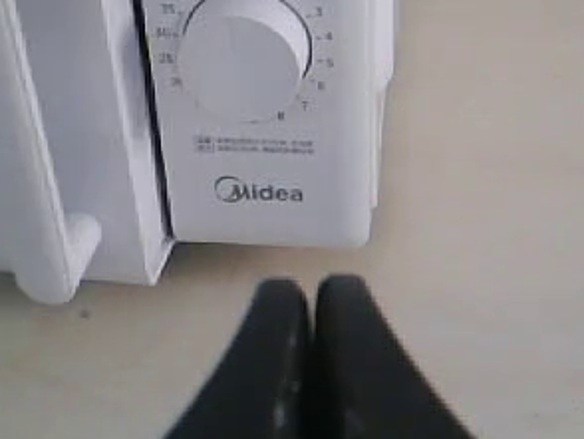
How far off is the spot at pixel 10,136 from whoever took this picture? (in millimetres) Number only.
304
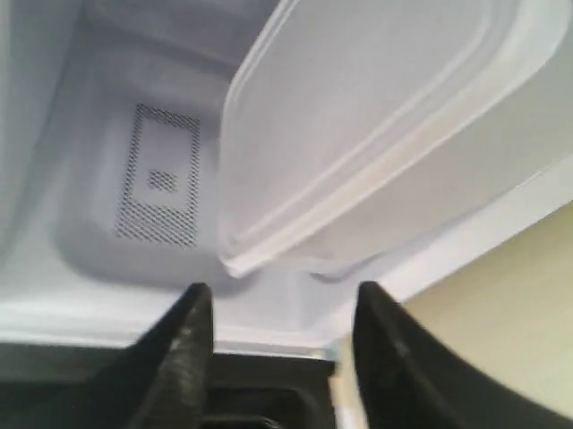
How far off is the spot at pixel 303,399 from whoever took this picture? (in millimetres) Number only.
274
